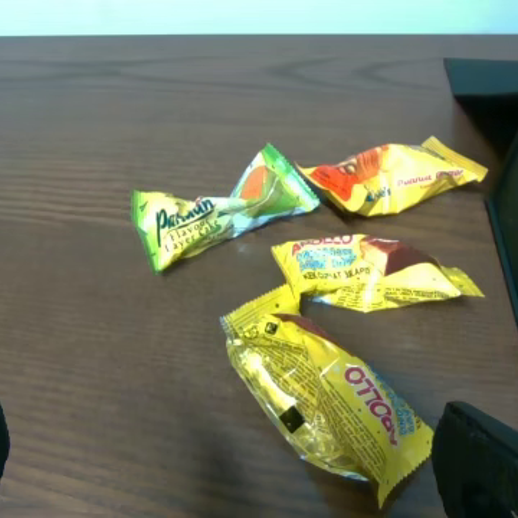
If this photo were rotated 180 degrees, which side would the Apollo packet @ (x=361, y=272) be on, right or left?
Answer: left
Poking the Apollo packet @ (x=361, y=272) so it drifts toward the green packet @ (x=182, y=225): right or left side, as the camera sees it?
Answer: right
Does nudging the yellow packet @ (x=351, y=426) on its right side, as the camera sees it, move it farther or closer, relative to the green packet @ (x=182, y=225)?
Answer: closer
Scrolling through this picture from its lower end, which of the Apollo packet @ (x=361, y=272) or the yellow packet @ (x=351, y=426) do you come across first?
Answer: the yellow packet
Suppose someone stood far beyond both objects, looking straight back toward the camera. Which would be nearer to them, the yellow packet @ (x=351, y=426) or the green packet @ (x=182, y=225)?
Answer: the green packet
